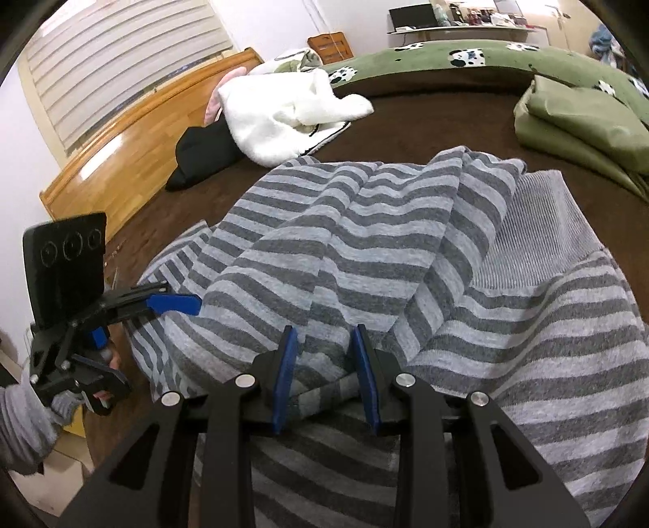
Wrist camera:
Question: What is the distance between the camera and point (x=166, y=157)? In m, please.
Answer: 0.935 meters

Question: which of point (x=412, y=307) and point (x=261, y=402) does the camera see from farther away
Answer: point (x=412, y=307)

Question: What's the distance to point (x=453, y=125) from the camera position? In m, please.
Answer: 0.319 meters

Question: For point (x=228, y=342) and point (x=492, y=367), how much farther from the camera is the first? In m, please.
Answer: 0.030 meters

Question: how far between point (x=412, y=307) and point (x=166, y=157)
In m, please.
Answer: 1.274 meters

Question: What is the distance between point (x=492, y=367) and point (x=228, y=342), measured point to point? In m, please.
Answer: 0.137 meters

Question: How far back from the lens is point (x=198, y=282)? In m, please.
Answer: 0.200 meters

